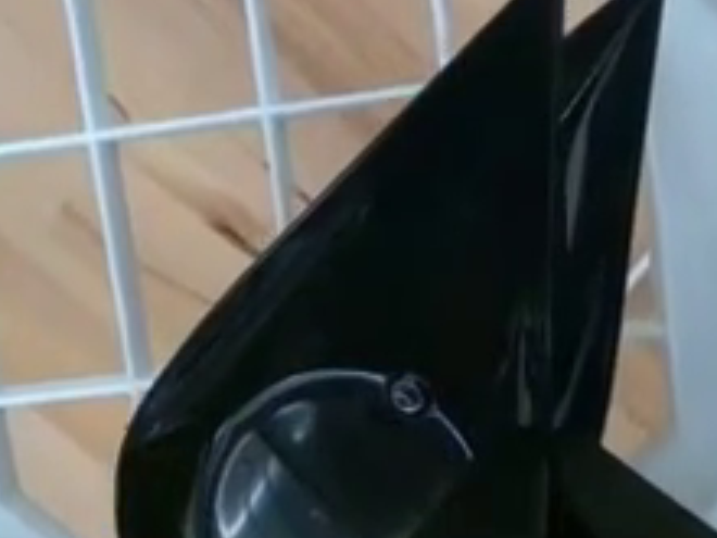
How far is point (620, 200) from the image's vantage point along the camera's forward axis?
4.44 inches

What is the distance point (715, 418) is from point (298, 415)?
5.7 cm

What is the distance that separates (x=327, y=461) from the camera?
4.63 inches

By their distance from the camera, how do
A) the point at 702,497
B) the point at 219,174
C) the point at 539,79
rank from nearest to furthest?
the point at 539,79 → the point at 702,497 → the point at 219,174

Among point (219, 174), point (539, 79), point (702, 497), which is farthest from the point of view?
point (219, 174)

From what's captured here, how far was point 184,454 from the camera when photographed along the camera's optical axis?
0.396 feet

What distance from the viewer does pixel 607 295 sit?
4.44 inches

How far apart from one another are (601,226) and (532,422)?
0.88 inches

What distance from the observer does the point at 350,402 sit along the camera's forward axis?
117 millimetres

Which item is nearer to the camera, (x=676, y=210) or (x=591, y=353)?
(x=591, y=353)

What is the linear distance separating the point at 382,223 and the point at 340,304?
1.0 centimetres

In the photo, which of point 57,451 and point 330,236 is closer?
point 330,236

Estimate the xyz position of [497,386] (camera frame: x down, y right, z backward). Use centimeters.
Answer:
(1.3, 1.5, -11.3)

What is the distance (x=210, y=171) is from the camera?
290 mm

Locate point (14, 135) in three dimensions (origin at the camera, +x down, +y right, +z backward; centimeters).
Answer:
(-3.7, -9.4, -29.9)

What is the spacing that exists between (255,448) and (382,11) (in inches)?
7.02

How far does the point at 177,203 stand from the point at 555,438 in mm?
205

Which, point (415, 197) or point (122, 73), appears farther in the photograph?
point (122, 73)

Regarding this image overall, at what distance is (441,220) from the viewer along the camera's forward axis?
11.5 centimetres

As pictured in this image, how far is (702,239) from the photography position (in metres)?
0.137

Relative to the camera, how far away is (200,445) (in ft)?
0.395

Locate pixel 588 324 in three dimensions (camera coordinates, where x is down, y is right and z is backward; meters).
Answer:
(0.006, 0.025, -0.113)
